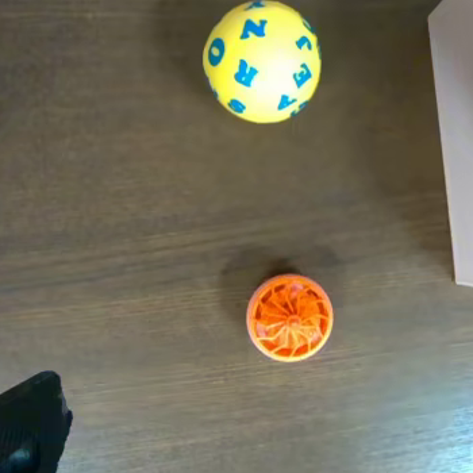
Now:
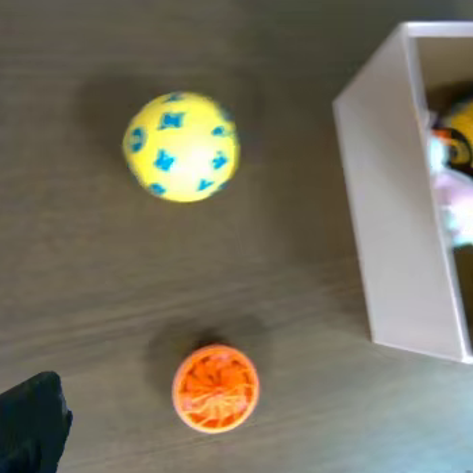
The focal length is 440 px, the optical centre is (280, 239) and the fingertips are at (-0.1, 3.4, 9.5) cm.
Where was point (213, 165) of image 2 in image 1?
[297, 80]
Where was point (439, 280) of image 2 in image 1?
out of view
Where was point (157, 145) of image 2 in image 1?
[239, 55]
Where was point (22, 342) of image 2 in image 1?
[101, 261]
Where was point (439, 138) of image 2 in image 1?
out of view
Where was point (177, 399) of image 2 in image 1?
[251, 325]
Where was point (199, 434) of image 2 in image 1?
[271, 361]
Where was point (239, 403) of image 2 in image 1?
[313, 333]
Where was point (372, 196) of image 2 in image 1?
[466, 126]
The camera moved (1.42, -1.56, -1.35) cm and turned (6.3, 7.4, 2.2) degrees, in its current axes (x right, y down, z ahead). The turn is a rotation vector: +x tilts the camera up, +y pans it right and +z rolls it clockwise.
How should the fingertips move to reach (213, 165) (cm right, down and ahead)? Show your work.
Same point in image 1: (297, 80)
Lens distortion: small
Without the rotation = (297, 80) rotated by (-6.3, -7.4, -2.2) degrees = (235, 133)
Shift in y = 133 − 165 = -32 px
Pixels from centre = 133 − 239 = -106 px
Depth = (focal length × move down − pixels from centre × move ahead) ÷ shift = (440 × (-1.56) − (-106) × (-1.35)) ÷ (-32) = (-686.4 − 143.1) ÷ (-32) = -829.5 ÷ (-32) = 25.9 cm
Right of the camera = (x − centre x) × depth ÷ focal length = (213 − 280) × 25.9 ÷ 440 = -3.9 cm
Down from the camera = (y − centre y) × depth ÷ focal length = (165 − 239) × 25.9 ÷ 440 = -4.4 cm
Offset = (right, down, depth) − fingertips = (-3.9, -4.4, 25.9) − (-0.1, 3.4, 9.5) = (-3.8, -7.8, 16.4) cm
Is that point where the fingertips would close? no
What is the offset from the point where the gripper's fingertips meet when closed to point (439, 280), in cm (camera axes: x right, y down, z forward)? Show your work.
Same point in image 1: out of view, so can't triangulate
Depth by eye ≈ 23.4 cm
Right of the camera = (x − centre x) × depth ÷ focal length = (439 − 280) × 23.4 ÷ 440 = 8.5 cm
Down from the camera = (y − centre y) × depth ÷ focal length = (280 − 239) × 23.4 ÷ 440 = 2.2 cm
Offset = (right, down, depth) − fingertips = (8.5, 2.2, 23.4) − (-0.1, 3.4, 9.5) = (8.6, -1.2, 13.9) cm
Is that point where the fingertips would close? no
